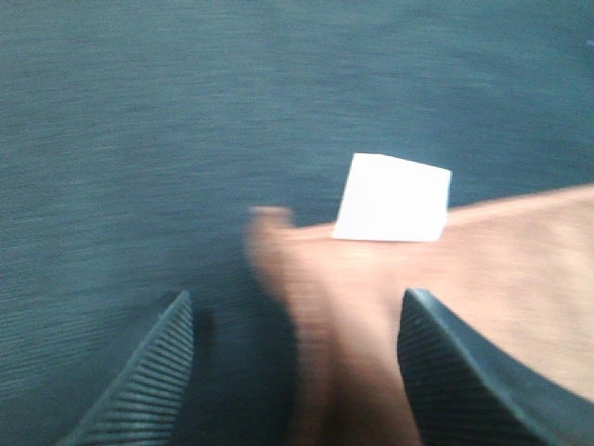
Input: Measure how far the brown towel near (510,264) is from the gripper's fingertips.
Output: ~89 mm
